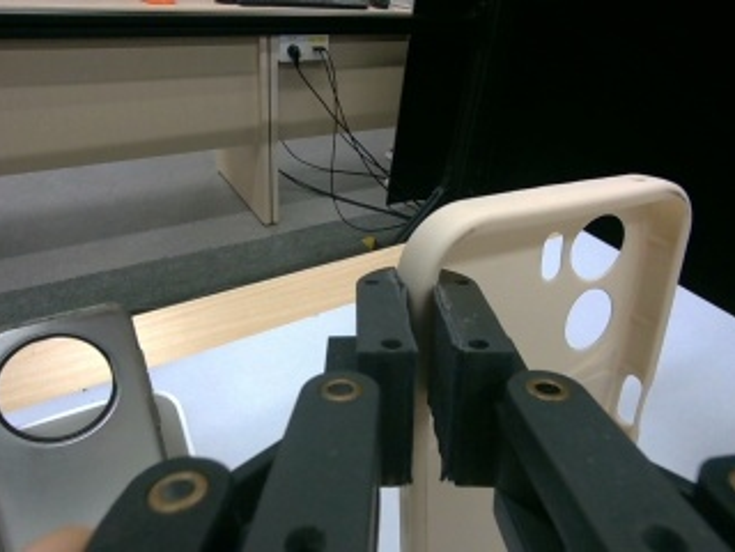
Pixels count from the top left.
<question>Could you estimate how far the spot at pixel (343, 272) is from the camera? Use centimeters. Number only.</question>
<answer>58.0</answer>
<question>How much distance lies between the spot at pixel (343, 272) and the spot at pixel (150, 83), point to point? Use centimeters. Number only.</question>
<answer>121.2</answer>
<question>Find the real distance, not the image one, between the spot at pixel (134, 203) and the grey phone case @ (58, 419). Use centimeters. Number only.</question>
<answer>195.8</answer>
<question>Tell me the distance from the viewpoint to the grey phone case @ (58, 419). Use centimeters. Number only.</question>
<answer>24.8</answer>
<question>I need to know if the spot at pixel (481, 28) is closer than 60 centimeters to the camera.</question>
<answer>no</answer>
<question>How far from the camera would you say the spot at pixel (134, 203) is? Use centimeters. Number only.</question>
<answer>200.6</answer>
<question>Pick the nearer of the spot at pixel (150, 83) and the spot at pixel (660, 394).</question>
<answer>spot at pixel (660, 394)</answer>
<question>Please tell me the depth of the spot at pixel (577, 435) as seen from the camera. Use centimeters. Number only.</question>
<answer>6.0</answer>
